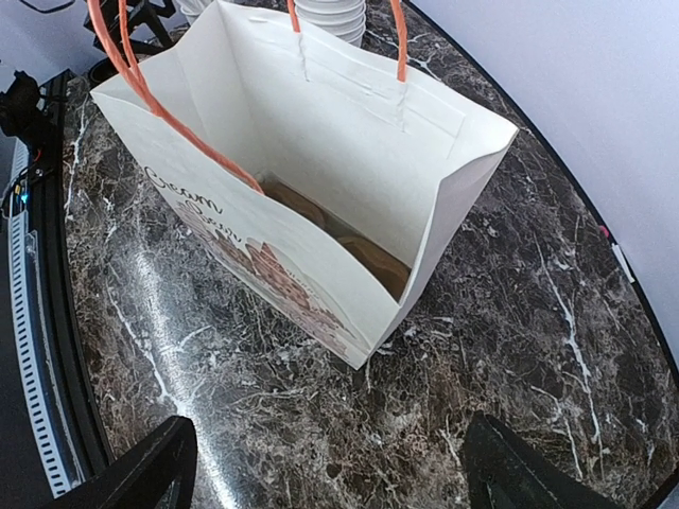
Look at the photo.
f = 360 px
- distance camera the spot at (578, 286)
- It's roughly 15.4 in from the lens.
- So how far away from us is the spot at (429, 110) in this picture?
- Close to 7.1 in.
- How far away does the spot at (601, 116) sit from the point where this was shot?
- Close to 14.6 in.
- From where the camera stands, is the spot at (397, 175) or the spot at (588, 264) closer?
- Should be the spot at (397, 175).
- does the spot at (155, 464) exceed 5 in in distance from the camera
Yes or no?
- No.
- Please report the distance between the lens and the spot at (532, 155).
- About 18.2 in.
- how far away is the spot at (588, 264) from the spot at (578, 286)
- Somewhere around 1.5 in.
